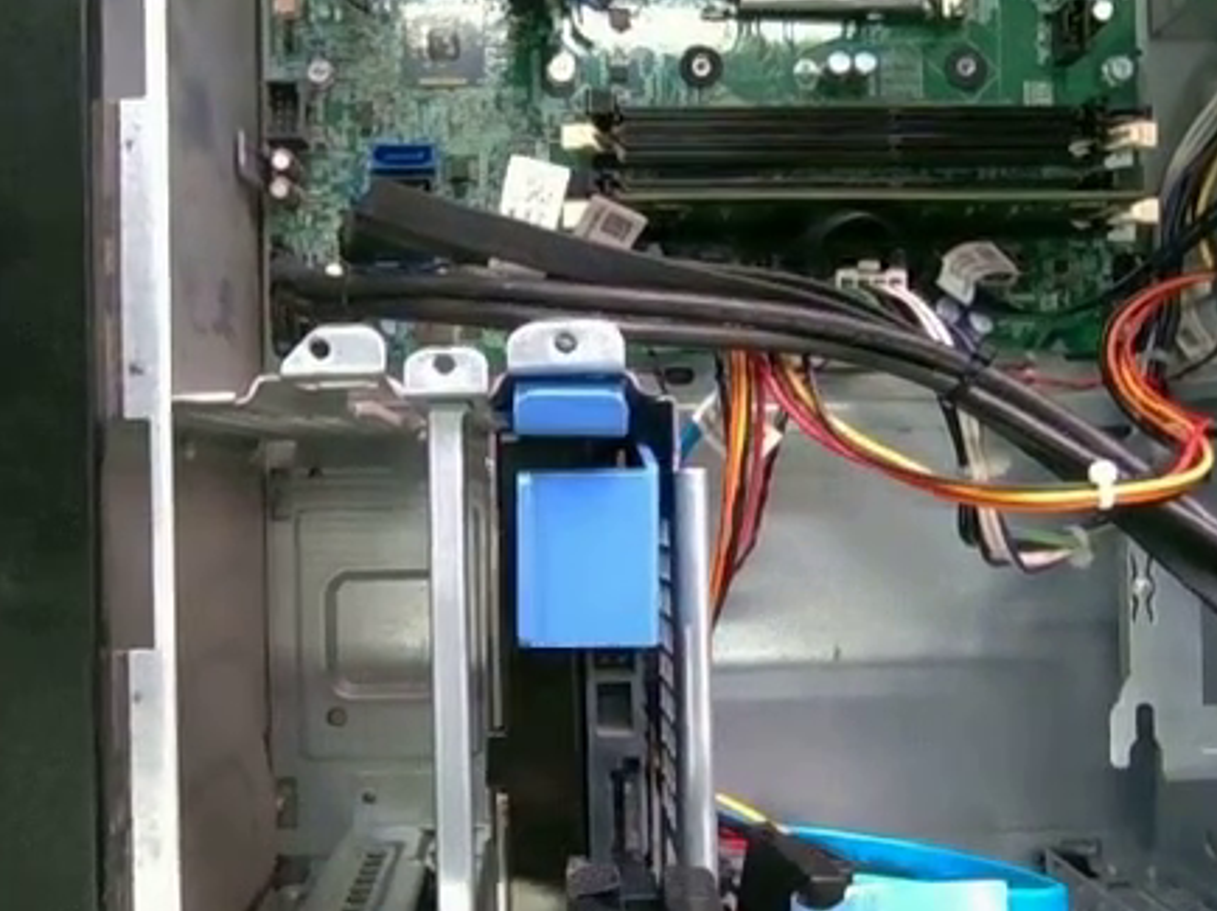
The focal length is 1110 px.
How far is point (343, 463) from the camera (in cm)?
31.5
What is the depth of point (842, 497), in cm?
32.3
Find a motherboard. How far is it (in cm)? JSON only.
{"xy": [814, 29], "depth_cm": 30.7}
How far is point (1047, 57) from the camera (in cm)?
31.0
